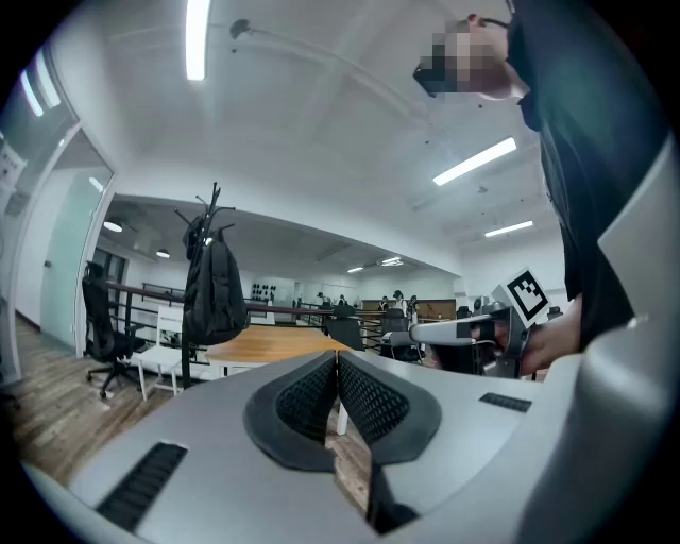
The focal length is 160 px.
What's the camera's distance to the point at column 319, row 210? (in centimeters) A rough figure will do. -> 227 cm.
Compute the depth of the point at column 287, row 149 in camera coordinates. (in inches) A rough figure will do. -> 87 in.
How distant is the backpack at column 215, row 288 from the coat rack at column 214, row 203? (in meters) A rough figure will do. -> 0.54 m.
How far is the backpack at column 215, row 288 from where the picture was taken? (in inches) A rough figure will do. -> 25 in.
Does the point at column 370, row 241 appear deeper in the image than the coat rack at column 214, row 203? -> Yes.
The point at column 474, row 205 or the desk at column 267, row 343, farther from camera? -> The point at column 474, row 205.
